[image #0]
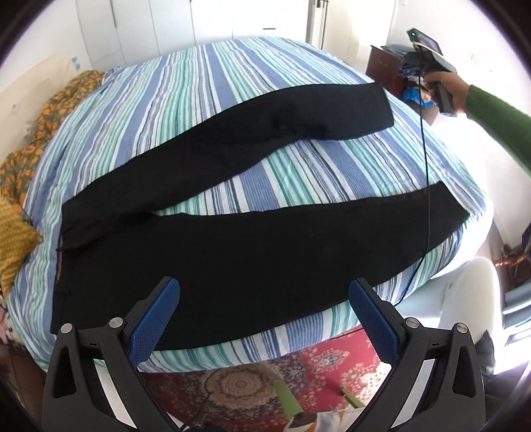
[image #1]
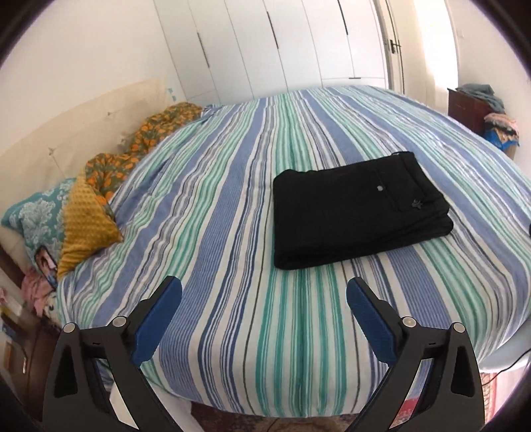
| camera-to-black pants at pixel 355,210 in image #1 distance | 31.1 cm |
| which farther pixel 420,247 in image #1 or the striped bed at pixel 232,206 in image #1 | the striped bed at pixel 232,206 in image #1 |
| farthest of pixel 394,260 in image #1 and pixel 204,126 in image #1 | pixel 204,126 in image #1 |
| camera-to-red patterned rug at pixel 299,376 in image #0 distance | 56.6 cm |
